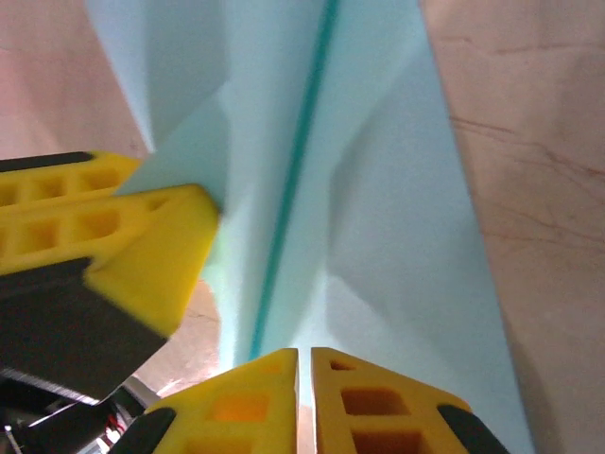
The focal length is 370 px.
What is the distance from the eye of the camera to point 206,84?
9.6cm

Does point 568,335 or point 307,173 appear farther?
point 307,173

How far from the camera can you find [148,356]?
0.340 feet

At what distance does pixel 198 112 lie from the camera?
0.100 metres

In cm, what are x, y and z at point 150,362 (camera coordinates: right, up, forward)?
(-9.3, -8.5, 23.4)

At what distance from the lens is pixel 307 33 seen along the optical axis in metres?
0.070

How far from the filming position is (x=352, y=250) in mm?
83

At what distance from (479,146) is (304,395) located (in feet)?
0.223

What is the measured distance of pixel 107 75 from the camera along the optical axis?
0.425ft

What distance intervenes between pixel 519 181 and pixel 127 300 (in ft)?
0.274

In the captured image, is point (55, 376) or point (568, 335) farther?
point (55, 376)

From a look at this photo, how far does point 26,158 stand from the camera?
0.345 feet

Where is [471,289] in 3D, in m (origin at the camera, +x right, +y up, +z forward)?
(0.032, -0.011, 0.067)

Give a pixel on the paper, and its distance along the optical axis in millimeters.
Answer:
(378,142), 69 millimeters

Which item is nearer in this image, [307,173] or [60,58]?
[307,173]

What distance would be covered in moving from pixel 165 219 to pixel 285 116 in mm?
39

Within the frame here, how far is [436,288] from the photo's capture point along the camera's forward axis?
7.2 cm

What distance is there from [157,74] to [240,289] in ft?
0.232
